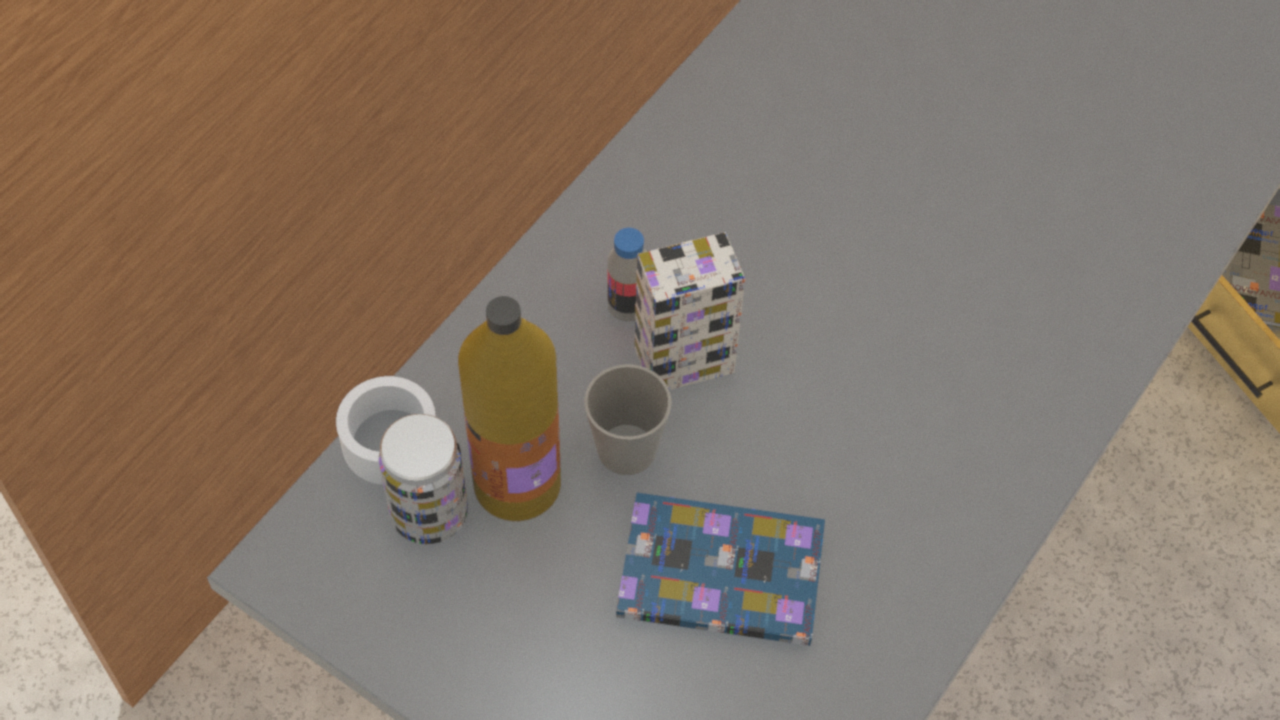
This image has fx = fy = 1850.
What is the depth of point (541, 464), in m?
1.751
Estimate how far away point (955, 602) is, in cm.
179.1
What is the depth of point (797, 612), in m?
1.765
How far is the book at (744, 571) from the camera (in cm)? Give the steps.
Physical size ≈ 18.6 cm
Edge pixels: (626, 554), (817, 582)
Size in pixels = √((817 − 626)² + (582 − 554)²) = 193 px
Distance = focal length × physical size ÷ size in pixels = 1850 × 18.6 ÷ 193 = 178.3 cm
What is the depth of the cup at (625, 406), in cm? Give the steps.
Physical size ≈ 10.6 cm
Edge pixels: (606, 466), (639, 366)
Size in pixels = √((639 − 606)² + (466 − 366)²) = 105 px
Distance = focal length × physical size ÷ size in pixels = 1850 × 10.6 ÷ 105 = 186.8 cm
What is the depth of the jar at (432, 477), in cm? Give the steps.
Physical size ≈ 7.4 cm
Edge pixels: (384, 484), (463, 473)
Size in pixels = √((463 − 384)² + (484 − 473)²) = 80 px
Distance = focal length × physical size ÷ size in pixels = 1850 × 7.4 ÷ 80 = 171.1 cm
